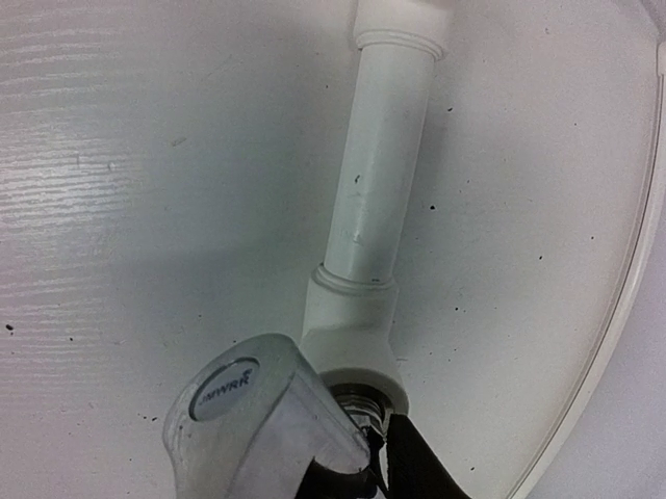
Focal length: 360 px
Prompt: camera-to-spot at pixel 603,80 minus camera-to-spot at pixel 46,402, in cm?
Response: About 9.6cm.

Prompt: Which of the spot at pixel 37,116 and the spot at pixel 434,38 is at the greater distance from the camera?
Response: The spot at pixel 434,38.

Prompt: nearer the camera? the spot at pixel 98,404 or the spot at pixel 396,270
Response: The spot at pixel 98,404.

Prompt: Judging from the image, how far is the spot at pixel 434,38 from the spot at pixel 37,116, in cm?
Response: About 13.3cm.

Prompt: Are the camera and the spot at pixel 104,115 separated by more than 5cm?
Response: Yep.

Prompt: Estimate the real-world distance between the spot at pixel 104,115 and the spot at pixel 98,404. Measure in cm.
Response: About 11.4cm.

